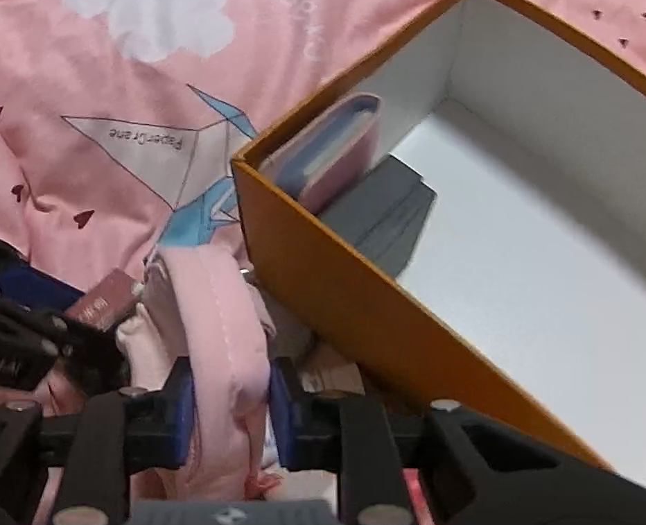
(1) What is the Euclidean distance between the orange box at pixel x=382, y=308 and the grey block at pixel x=389, y=204? (in metres) No need to be exact.
Solution: Around 0.07 m
(2) Work out how far the grey block at pixel x=389, y=204 is from the camera's viewpoint. (in metres) No need to be exact.
Solution: Around 0.25 m
(3) what's the real distance the spot at x=345, y=183 to the spot at x=561, y=462
(in metres) No need to be exact.
Solution: Around 0.20 m
(4) How far is the orange box at pixel x=382, y=308 from where the picture was taken? (in metres) No need to be exact.
Solution: Around 0.21 m
